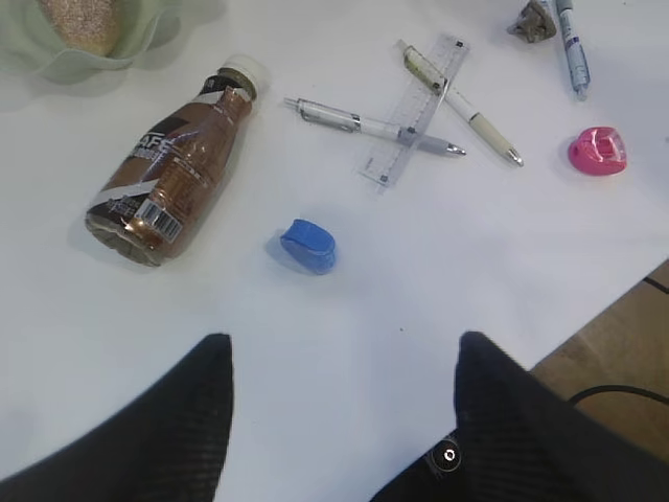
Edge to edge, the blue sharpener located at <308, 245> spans 4 cm.
